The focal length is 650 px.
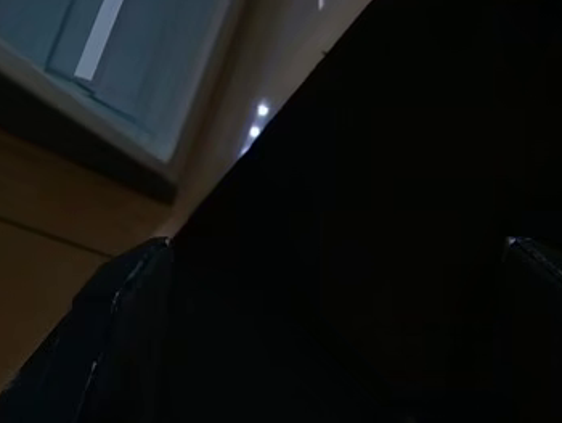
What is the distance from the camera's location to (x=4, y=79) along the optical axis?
27.8cm

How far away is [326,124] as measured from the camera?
64.1 centimetres

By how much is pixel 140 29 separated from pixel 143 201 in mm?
234

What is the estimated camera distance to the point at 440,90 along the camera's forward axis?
0.63 m

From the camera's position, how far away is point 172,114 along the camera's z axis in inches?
21.84

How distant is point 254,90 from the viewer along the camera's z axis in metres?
0.65

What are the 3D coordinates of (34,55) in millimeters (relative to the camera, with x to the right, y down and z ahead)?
(-143, -91, 369)

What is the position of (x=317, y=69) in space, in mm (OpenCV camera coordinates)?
(38, -145, 649)

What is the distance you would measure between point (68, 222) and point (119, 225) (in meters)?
0.06

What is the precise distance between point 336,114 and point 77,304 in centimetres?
57.4

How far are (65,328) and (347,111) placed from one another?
0.58 metres

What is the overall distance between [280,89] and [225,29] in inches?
3.43

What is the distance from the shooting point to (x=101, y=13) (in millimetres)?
375

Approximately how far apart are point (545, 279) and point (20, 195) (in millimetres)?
651

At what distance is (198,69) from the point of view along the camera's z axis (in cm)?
57.0

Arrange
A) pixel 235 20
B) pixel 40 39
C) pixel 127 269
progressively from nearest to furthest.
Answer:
pixel 127 269
pixel 40 39
pixel 235 20

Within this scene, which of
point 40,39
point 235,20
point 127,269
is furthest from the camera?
point 235,20

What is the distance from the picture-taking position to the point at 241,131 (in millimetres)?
647

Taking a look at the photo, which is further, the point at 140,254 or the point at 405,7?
the point at 405,7

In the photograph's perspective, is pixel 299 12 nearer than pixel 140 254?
No

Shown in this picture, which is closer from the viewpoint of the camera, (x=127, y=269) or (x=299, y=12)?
(x=127, y=269)

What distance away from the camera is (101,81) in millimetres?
412

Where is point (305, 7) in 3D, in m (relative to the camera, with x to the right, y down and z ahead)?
(0.027, -0.212, 0.656)
